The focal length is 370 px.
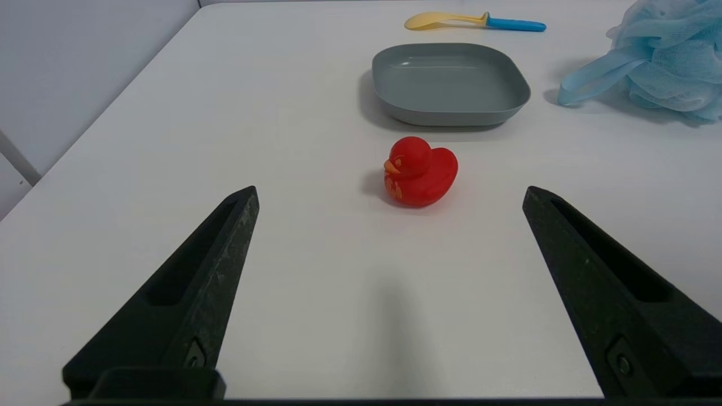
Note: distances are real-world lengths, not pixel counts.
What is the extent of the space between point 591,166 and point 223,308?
0.28 meters

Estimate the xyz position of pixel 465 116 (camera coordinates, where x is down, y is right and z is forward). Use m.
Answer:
(-0.071, 0.083, 0.288)

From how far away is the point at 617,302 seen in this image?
7.8 cm

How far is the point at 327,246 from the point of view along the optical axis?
22.1 centimetres

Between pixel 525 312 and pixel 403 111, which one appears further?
pixel 403 111

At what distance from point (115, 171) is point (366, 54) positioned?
281 millimetres

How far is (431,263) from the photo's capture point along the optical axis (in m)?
0.21

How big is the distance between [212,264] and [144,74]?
1.296ft

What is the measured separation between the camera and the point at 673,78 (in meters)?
0.29

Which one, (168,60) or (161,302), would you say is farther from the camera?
(168,60)

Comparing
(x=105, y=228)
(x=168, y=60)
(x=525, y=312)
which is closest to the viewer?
(x=525, y=312)

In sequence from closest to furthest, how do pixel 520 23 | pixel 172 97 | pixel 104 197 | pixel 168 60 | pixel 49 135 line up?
pixel 104 197 → pixel 49 135 → pixel 172 97 → pixel 168 60 → pixel 520 23

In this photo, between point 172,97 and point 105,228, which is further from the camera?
point 172,97

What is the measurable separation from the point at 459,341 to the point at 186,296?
14.1 centimetres

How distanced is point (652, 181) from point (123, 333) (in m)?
0.32

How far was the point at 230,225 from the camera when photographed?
0.327 ft

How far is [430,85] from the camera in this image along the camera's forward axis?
35.2 cm

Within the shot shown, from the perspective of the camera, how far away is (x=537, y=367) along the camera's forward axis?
0.552 feet

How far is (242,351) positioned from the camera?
0.578 ft

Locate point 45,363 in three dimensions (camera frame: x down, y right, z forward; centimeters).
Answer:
(7.6, -15.1, 17.3)

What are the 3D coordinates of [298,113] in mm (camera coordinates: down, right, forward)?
(-83, -56, 328)

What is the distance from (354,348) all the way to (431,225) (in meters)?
0.09

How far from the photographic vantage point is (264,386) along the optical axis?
0.540 ft
